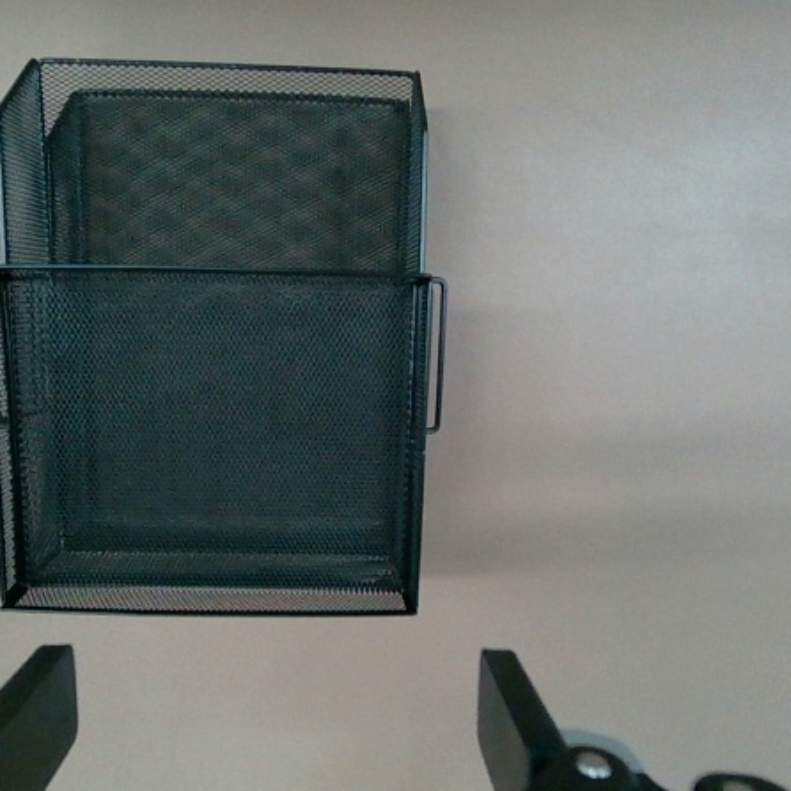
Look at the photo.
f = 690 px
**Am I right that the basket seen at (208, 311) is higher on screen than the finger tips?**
Yes.

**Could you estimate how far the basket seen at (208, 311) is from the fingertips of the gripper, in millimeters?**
About 387 mm.

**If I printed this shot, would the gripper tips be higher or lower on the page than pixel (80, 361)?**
Lower.

